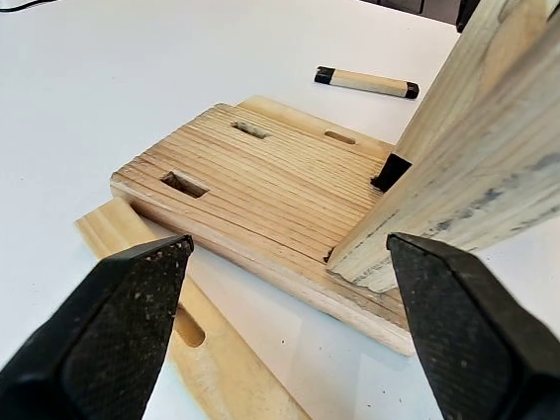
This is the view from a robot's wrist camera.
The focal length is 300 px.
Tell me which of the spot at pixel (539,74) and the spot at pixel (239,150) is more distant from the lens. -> The spot at pixel (239,150) is deeper.
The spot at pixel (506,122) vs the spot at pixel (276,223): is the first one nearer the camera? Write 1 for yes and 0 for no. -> 1
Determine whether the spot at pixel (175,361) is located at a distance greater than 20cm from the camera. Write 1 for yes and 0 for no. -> 0
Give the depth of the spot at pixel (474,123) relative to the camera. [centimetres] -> Maybe 8.5cm.
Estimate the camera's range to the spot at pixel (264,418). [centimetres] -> It's roughly 12.2cm from the lens.
